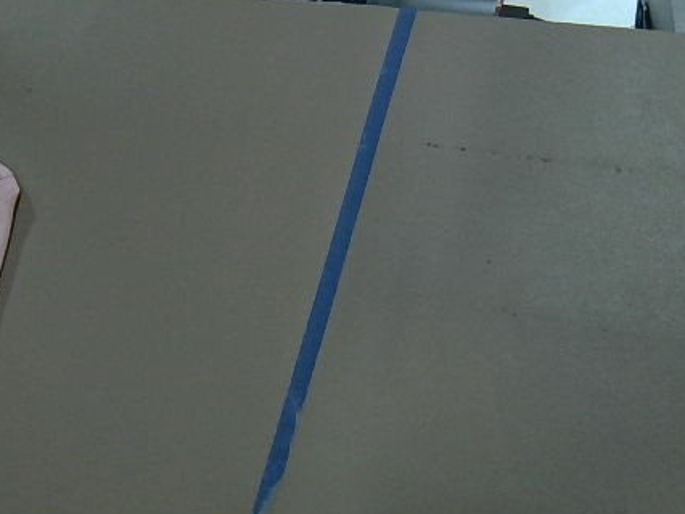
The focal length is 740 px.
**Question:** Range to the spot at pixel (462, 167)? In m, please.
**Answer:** 0.376 metres.

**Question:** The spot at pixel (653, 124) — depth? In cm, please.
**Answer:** 35.8 centimetres.

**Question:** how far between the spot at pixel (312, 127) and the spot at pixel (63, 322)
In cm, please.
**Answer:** 16.8 centimetres.

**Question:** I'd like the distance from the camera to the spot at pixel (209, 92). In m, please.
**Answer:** 0.431 metres.

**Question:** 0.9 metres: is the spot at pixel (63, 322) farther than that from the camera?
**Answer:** No.

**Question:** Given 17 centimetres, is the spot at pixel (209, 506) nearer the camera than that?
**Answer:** No.

